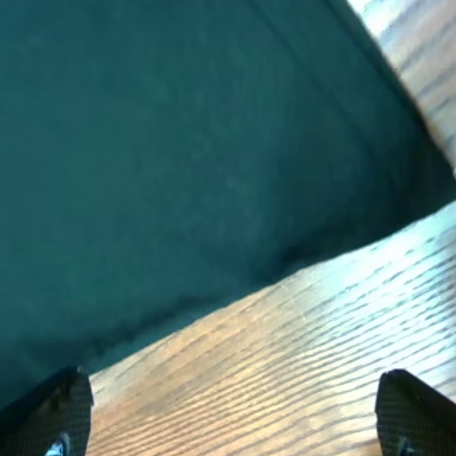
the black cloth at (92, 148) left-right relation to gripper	left
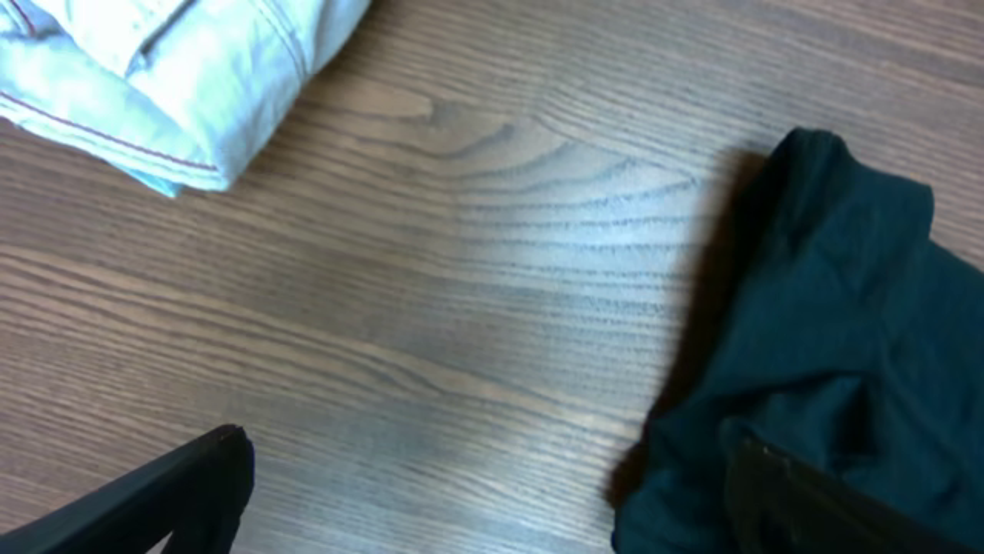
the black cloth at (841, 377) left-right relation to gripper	right
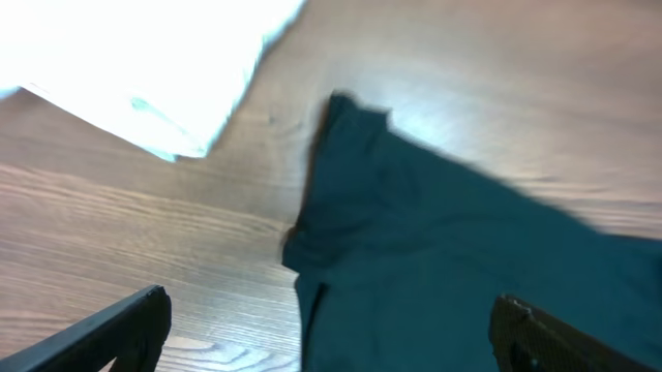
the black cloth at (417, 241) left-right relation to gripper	right
